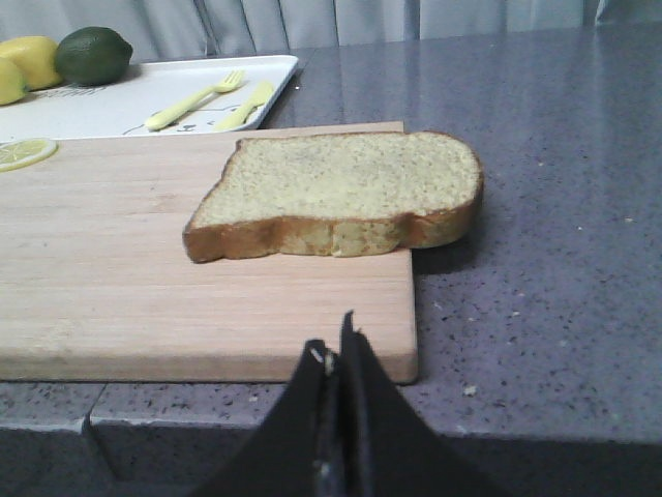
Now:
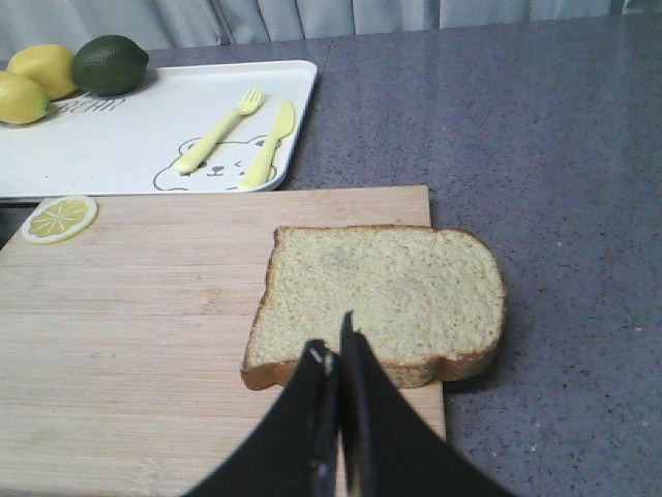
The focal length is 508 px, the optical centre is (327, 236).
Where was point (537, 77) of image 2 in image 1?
[514, 63]
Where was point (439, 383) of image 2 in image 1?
[407, 251]
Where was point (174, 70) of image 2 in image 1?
[157, 66]
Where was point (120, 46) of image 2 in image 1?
[104, 33]
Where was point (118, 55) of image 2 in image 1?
[101, 41]
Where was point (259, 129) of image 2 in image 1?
[235, 101]
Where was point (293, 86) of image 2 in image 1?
[273, 72]
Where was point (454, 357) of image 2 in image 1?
[423, 213]
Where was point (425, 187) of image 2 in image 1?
[400, 122]
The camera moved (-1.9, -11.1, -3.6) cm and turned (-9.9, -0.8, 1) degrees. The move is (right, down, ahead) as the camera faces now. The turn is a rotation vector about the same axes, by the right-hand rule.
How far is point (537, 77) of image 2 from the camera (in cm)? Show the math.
In image 1: (514, 63)
Lens distortion: small
Without the rotation = (514, 63) rotated by (9.9, 0.8, -1) degrees = (533, -47)
Disparity in y = -47 - 77 = -124 px
Pixels from centre = -47 - 236 = -283 px
Depth = (focal length × move down - pixels from centre × move ahead) / disparity = (508 × (-11.1) - (-283) × (-3.6)) / (-124) = (-5638.8 - 1018.8) / (-124) = -6657.6 / (-124) = 53.7 cm
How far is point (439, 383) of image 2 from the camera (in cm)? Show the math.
In image 1: (407, 251)
Lens distortion: small
Without the rotation = (407, 251) rotated by (9.9, 0.8, -1) degrees = (415, 161)
Disparity in y = 161 - 383 = -222 px
Pixels from centre = 161 - 236 = -75 px
Depth = (focal length × move down - pixels from centre × move ahead) / disparity = (508 × (-11.1) - (-75) × (-3.6)) / (-222) = (-5638.8 - 270) / (-222) = -5908.8 / (-222) = 26.6 cm
